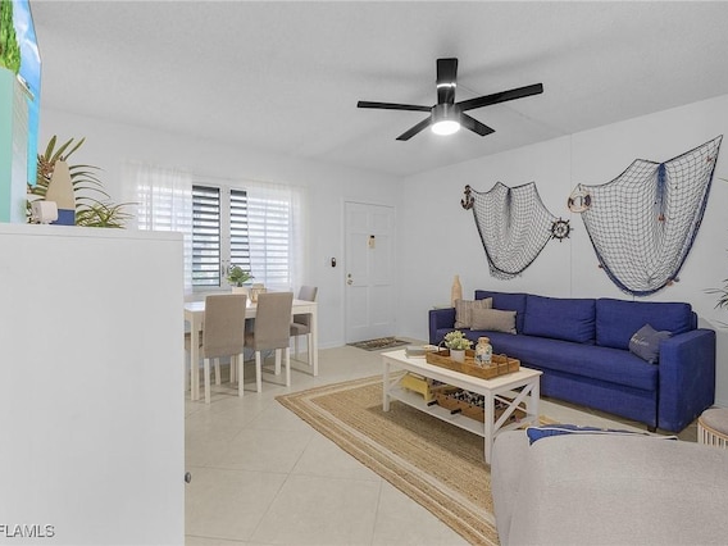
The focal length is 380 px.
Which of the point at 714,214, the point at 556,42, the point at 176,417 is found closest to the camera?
the point at 176,417

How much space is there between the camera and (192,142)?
4.34m

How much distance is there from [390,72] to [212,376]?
3451mm

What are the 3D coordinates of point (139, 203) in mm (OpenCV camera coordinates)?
(-2288, -712, 3962)

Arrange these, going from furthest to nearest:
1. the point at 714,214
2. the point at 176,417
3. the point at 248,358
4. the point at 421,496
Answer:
the point at 248,358
the point at 714,214
the point at 421,496
the point at 176,417

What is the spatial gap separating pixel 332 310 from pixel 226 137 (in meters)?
2.59

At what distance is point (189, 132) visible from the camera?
4185 mm

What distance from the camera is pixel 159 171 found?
13.5 ft

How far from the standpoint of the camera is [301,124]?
153 inches

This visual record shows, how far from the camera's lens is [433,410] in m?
2.66

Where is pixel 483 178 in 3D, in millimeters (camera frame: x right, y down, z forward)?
(1581, -1240, 4977)

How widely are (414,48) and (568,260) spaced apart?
2872 millimetres

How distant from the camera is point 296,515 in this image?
184cm

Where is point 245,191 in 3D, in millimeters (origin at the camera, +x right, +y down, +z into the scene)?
(-1450, -999, 4731)

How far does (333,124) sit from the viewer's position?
389 cm

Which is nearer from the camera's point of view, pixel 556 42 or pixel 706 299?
pixel 556 42

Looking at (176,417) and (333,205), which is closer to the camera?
(176,417)

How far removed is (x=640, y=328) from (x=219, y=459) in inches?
133

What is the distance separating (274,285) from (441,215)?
8.43 ft

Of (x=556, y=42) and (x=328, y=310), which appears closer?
(x=556, y=42)

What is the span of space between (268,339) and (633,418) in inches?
120

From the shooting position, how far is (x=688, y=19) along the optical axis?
2125 mm

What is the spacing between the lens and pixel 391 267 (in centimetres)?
614
